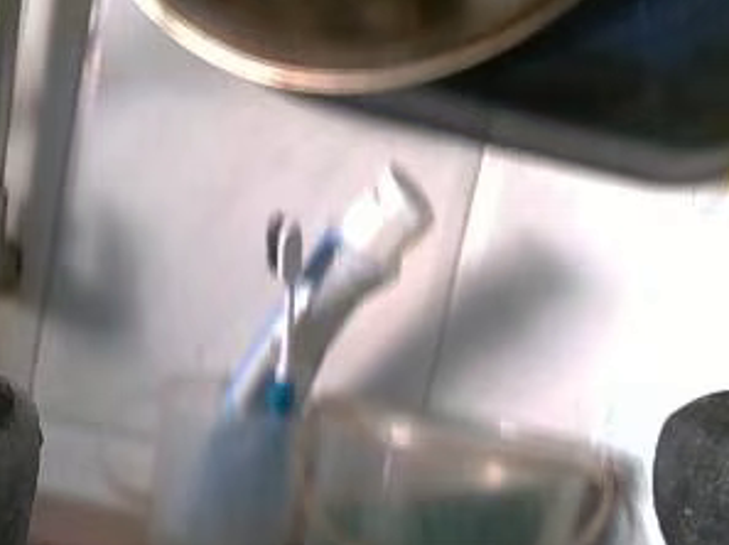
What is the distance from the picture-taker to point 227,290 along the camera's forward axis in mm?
470

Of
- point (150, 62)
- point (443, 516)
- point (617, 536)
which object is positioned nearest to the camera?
point (443, 516)

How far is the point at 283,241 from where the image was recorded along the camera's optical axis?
369 mm

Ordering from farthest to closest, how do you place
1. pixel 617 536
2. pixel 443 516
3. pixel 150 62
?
pixel 150 62 → pixel 617 536 → pixel 443 516

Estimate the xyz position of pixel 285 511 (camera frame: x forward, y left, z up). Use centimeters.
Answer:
(42.3, 3.4, -10.4)

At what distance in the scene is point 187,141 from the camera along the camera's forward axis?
46.5 cm

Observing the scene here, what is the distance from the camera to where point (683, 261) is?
400 mm

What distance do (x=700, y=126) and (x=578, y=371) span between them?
0.12 meters

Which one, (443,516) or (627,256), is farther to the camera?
(627,256)

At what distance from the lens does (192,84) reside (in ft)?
1.52

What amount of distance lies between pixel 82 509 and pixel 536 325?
235mm

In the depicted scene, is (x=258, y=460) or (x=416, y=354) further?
(x=416, y=354)

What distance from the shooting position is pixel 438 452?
35.8 cm

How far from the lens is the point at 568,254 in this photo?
465 mm

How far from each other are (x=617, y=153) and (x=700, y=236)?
0.06 m

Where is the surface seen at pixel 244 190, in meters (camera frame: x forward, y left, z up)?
(0.466, 0.057, 0.038)

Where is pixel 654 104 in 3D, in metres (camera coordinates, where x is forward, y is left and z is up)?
(0.417, -0.115, 0.066)

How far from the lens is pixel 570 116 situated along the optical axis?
42.4 cm

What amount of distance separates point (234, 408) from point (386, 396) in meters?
0.09

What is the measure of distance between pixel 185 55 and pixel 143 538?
22.5 centimetres

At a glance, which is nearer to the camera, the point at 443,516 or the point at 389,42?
the point at 443,516

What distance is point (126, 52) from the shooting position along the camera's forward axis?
462 mm

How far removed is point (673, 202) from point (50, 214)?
0.29m
